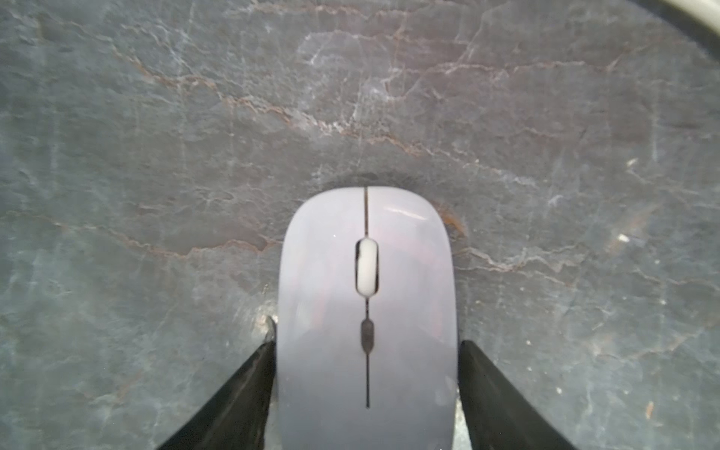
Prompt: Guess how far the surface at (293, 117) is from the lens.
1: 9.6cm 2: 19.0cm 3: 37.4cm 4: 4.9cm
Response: 1

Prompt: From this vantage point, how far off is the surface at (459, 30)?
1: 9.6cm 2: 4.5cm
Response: 1

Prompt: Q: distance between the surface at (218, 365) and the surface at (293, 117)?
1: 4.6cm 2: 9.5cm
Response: 2

